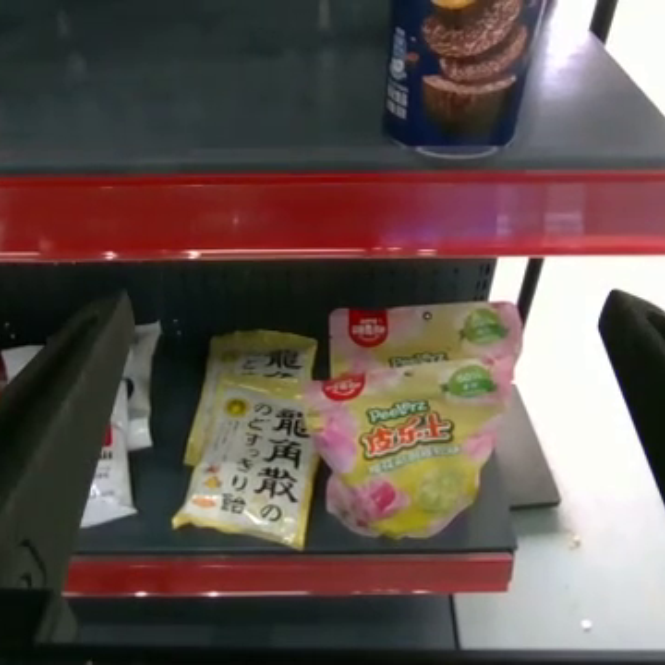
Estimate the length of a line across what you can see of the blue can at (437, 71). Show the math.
Physical size ≈ 5.9 cm
Edges: (389, 67), (525, 79)
Size in the image = √((525 - 389)² + (79 - 67)²) = 137 px
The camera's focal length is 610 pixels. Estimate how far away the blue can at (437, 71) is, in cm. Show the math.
Distance from the camera = focal length × physical size / size in the image = 610 × 5.9 / 137 = 26.3 cm
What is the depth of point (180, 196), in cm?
27.9
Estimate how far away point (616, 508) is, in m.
1.28
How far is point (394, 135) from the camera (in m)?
0.29
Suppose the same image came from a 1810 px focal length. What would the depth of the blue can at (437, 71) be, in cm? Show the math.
Distance from the camera = focal length × physical size / size in the image = 1810 × 5.9 / 137 = 77.9 cm
